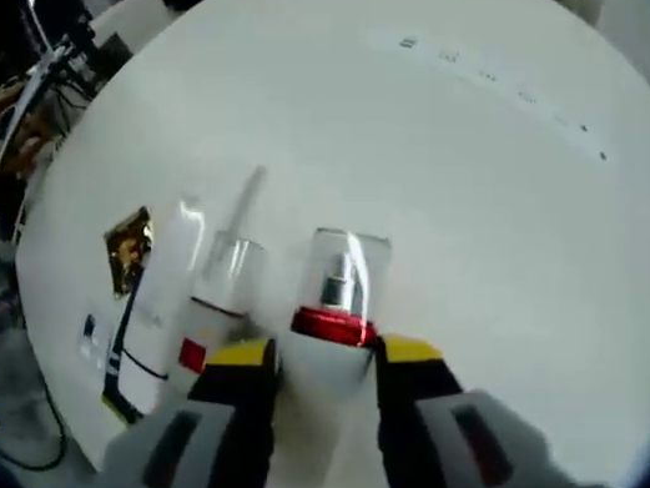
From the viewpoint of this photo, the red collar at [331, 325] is 102 mm away.
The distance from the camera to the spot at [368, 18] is 209 mm.
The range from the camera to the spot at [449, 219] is 143 mm.
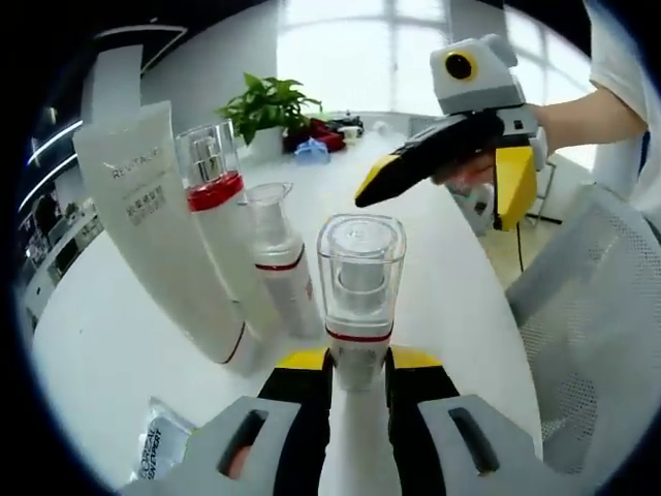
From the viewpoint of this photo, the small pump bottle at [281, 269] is 117 mm away.
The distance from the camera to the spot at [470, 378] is 132 mm.
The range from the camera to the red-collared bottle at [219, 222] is 107 mm.
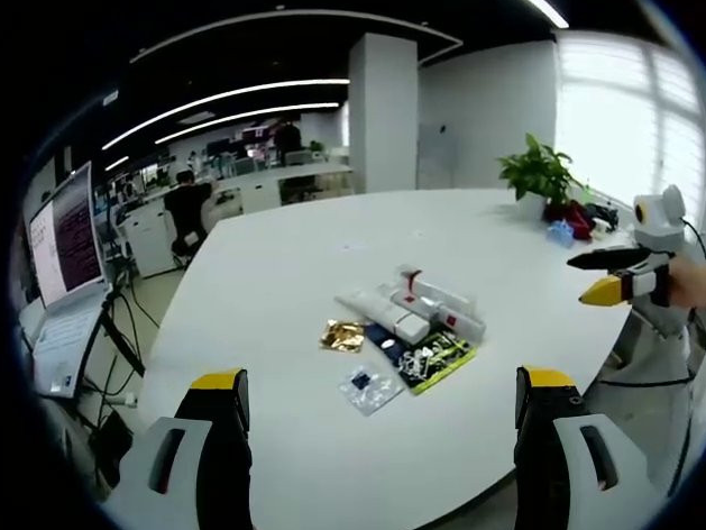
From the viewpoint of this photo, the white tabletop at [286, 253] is 628 mm away.
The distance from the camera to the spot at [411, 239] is 660 mm.
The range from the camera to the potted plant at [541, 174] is 703 mm.
